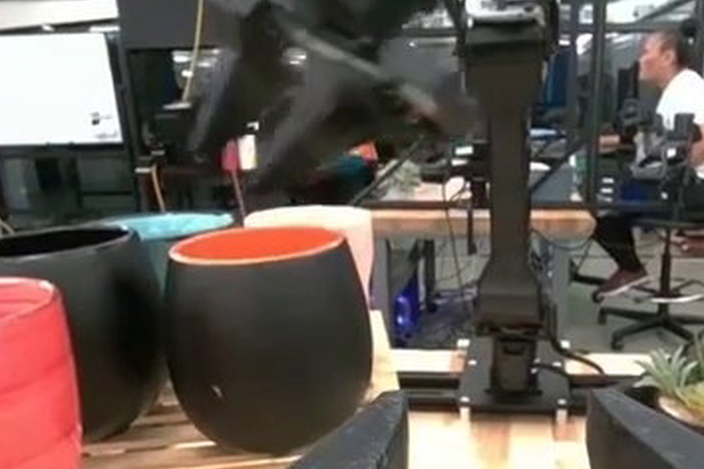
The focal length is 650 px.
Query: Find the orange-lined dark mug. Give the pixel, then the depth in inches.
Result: (269, 334), 12.3 inches
